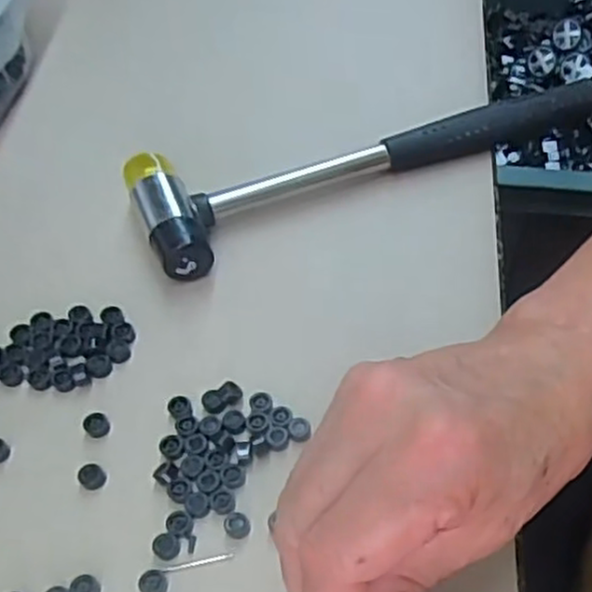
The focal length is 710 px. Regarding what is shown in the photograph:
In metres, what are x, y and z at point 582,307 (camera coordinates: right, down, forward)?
(0.101, 0.004, 0.238)

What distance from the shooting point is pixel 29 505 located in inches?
11.02

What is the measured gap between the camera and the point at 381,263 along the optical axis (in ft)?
1.118

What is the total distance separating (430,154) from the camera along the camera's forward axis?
37.5cm

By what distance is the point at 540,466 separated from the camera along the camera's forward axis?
7.59 inches

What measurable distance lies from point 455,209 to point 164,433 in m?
0.177

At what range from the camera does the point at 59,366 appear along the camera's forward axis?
1.025 feet

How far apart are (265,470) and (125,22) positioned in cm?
35.4

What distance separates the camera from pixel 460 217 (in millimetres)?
354

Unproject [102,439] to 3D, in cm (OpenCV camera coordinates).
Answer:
(-7.4, 5.9, 29.5)

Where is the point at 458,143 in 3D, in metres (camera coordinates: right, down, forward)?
(0.086, -0.076, 0.374)

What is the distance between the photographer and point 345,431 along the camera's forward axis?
19.3cm

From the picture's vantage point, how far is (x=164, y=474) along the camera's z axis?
27.9 cm

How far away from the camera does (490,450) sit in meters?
0.179

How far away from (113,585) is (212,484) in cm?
4.8
